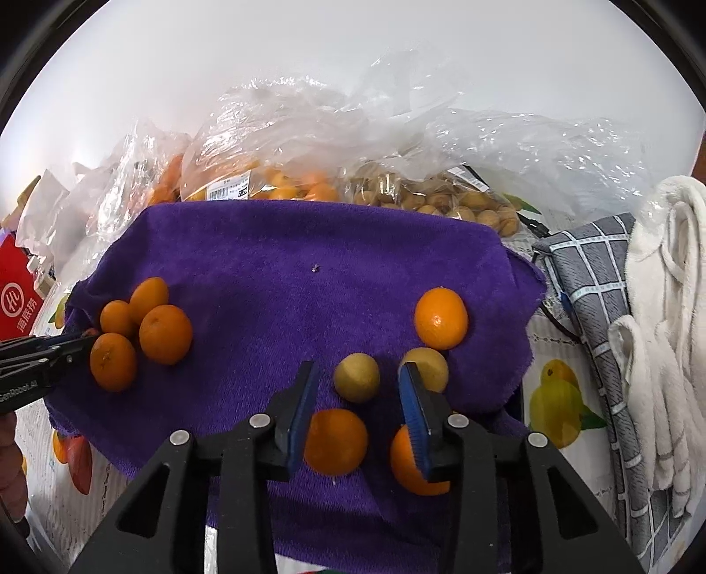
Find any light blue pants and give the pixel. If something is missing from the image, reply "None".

None

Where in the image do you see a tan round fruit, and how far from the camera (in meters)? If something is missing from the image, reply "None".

<356, 376>, 0.130 m

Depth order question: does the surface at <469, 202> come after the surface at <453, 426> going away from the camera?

Yes

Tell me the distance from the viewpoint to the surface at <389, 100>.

0.180 m

